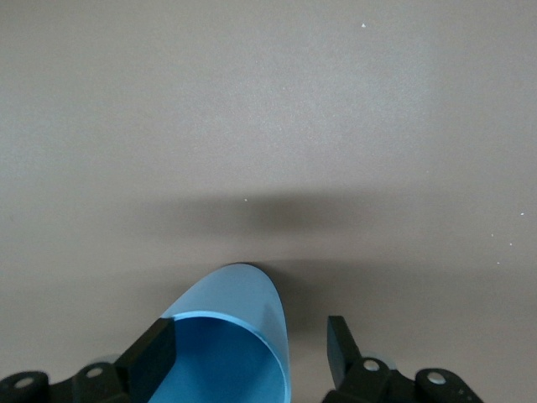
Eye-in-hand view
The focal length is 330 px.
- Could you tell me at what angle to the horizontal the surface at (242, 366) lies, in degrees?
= 83
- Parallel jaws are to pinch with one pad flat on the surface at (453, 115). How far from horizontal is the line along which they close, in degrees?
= 90
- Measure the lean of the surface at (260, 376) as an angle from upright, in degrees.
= 1
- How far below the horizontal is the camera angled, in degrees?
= 81
